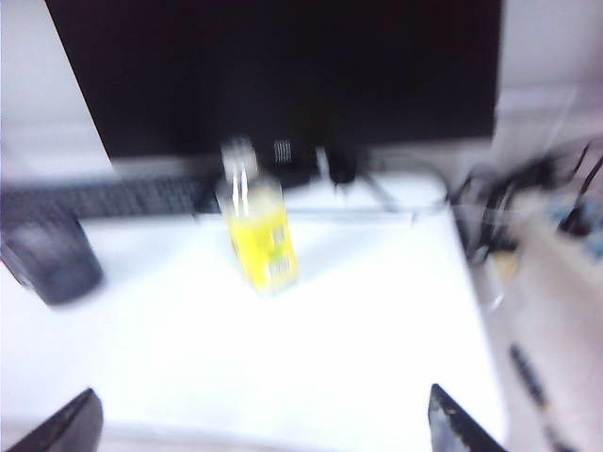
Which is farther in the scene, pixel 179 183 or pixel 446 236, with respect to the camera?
pixel 179 183

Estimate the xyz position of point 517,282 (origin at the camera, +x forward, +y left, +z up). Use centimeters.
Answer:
(51.7, -25.3, -6.9)

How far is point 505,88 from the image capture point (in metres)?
0.611

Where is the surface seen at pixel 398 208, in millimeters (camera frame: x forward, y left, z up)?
(574, -122, 22)

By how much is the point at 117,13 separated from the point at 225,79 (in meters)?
0.146

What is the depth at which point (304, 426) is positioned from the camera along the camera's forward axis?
33.9cm

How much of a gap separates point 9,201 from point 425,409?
70.8cm

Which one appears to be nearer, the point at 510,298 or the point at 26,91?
the point at 510,298

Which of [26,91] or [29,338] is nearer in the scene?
[29,338]

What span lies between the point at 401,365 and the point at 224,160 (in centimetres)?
24.4

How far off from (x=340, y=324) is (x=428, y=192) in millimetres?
272

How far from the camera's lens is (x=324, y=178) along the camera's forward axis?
675 millimetres

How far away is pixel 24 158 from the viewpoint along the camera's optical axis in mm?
780

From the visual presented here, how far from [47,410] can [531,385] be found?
0.437m

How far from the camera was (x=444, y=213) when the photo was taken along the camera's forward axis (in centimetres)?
55.9

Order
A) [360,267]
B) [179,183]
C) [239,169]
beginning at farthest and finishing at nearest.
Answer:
[179,183] > [360,267] > [239,169]

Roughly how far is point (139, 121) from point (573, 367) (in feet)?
1.950

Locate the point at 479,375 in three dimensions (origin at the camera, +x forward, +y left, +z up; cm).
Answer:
(35.6, -14.2, -12.4)

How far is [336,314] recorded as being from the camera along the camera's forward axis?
1.422ft

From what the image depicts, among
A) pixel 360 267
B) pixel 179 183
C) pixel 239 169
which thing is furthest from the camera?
pixel 179 183

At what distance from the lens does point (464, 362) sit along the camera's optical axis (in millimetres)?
368

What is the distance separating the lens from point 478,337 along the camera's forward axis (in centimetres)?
38.7

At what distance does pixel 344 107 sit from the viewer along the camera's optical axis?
1.763 feet
